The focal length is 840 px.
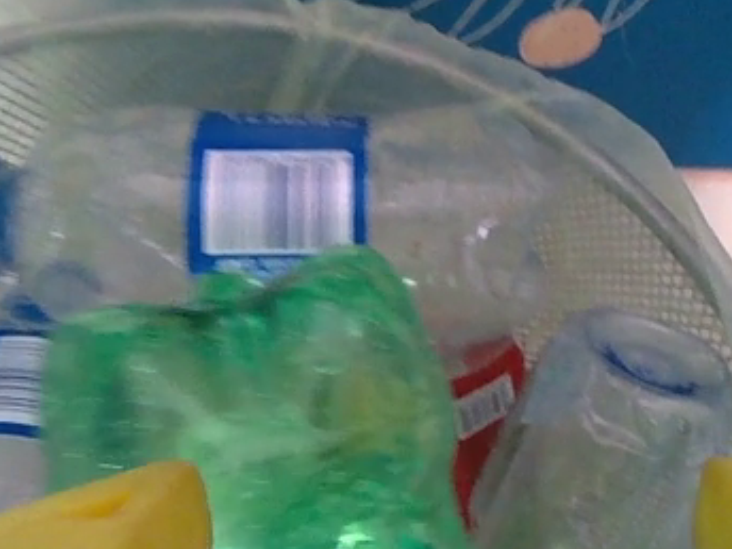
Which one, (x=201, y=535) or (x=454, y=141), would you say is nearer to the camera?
(x=201, y=535)

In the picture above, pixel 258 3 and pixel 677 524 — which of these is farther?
pixel 258 3

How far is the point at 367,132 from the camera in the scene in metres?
0.204

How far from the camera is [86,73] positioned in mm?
226

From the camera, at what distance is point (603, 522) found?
20.4 centimetres

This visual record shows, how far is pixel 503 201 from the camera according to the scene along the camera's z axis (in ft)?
0.700

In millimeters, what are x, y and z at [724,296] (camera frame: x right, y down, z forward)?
(84, 5, 191)

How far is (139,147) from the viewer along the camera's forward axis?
0.680 ft

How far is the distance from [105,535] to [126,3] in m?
0.174

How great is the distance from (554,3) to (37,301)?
22.4cm

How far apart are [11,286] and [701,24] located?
0.936 ft

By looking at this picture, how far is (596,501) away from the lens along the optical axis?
204mm

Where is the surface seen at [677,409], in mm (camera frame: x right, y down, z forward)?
(73, 32, 194)

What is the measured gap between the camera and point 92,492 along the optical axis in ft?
0.289

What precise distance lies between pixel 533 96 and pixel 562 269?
0.157 ft

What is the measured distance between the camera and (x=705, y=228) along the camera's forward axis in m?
0.201

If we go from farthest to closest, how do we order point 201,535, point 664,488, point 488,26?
point 488,26
point 664,488
point 201,535

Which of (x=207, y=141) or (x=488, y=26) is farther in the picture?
(x=488, y=26)

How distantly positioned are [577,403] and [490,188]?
57 mm

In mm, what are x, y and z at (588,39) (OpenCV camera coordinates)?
(95, -100, 344)

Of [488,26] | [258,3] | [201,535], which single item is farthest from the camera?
[488,26]

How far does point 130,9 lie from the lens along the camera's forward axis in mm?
220

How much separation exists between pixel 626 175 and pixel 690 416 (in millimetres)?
60
